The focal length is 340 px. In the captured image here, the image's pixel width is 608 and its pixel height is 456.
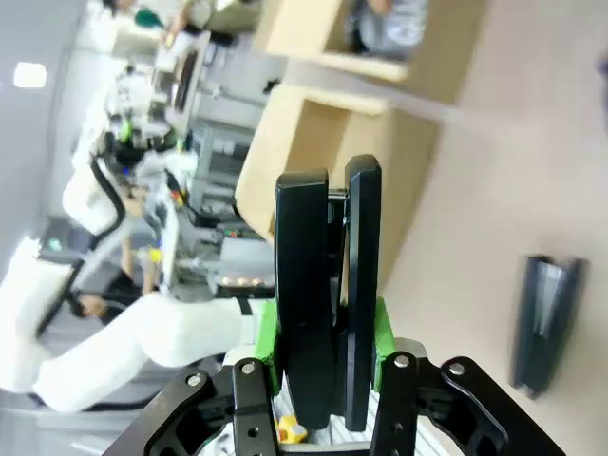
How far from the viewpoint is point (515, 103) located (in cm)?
28.1

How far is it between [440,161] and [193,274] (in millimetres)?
2350

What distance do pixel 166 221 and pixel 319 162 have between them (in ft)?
7.26

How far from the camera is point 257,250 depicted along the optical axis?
7.829 ft

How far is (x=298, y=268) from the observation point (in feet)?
0.37

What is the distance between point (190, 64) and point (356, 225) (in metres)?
2.25

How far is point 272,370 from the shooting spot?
0.11 m

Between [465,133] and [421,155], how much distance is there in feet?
0.18

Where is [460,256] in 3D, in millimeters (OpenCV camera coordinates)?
(162, 23, 335)

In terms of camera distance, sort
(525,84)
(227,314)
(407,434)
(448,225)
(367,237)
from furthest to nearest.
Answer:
(227,314)
(448,225)
(525,84)
(367,237)
(407,434)

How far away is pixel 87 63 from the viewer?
398.8 centimetres

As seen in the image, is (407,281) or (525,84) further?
(407,281)

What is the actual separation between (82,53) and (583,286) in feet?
18.92

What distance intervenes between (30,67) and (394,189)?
4220mm

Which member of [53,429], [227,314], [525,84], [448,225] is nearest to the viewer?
[525,84]

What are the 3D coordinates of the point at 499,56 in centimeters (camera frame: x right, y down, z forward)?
(20.6, -18.8, 29.2)

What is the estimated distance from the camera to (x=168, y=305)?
60.4cm

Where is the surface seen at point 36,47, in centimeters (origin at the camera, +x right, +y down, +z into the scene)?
(-294.0, -204.8, 256.7)

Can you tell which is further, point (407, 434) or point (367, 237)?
point (367, 237)

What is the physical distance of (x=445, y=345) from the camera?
0.34 m

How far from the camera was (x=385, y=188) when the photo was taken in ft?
1.16

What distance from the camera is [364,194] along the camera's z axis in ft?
0.35

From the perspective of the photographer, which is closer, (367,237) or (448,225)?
(367,237)
